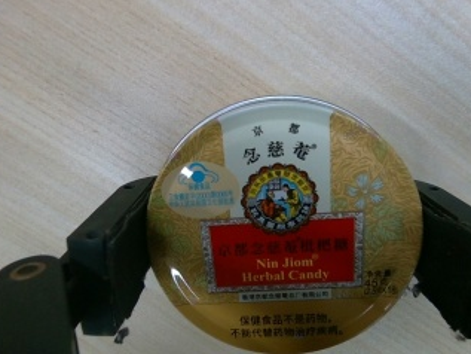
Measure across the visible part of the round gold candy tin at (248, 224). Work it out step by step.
Physical size: about 6.0 cm
Opposite edges: (149, 224), (421, 224)
Size in pixels = 421 - 149 = 272 px
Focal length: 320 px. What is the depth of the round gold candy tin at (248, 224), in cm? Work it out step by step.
Depth = focal length * physical size / size in pixels = 320 * 6.0 / 272 = 7.1 cm
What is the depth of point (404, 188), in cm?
6.8
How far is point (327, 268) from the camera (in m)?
0.072
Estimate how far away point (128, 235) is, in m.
0.068
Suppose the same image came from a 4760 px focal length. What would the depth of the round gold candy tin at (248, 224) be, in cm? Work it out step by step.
Depth = focal length * physical size / size in pixels = 4760 * 6.0 / 272 = 105.0 cm
